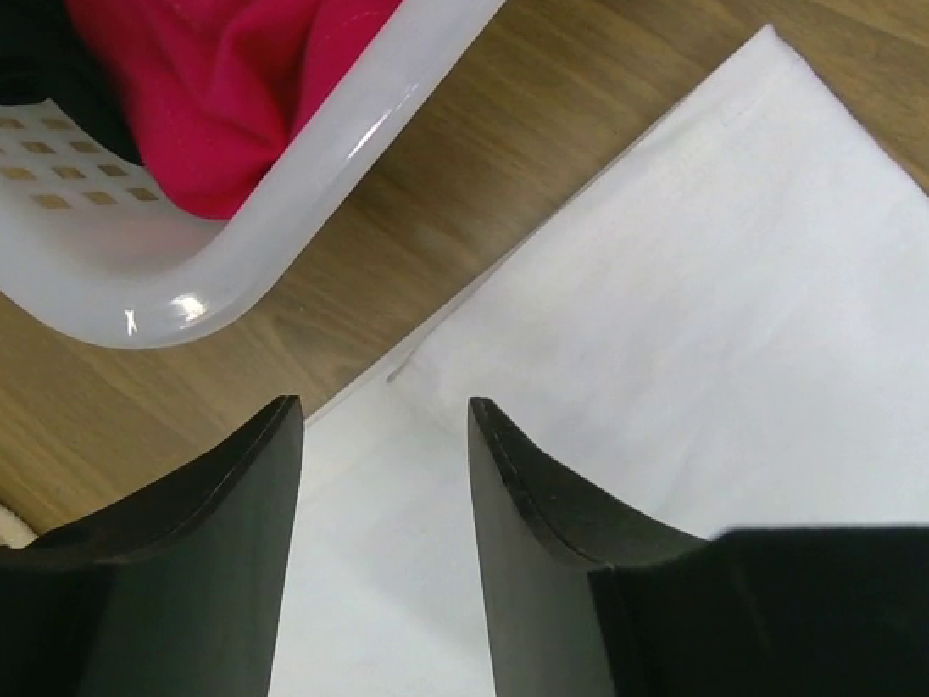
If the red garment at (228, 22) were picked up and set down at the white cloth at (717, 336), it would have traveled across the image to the right.
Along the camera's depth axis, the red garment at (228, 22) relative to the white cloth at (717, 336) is closer.
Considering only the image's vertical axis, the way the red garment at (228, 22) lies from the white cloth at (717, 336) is up.
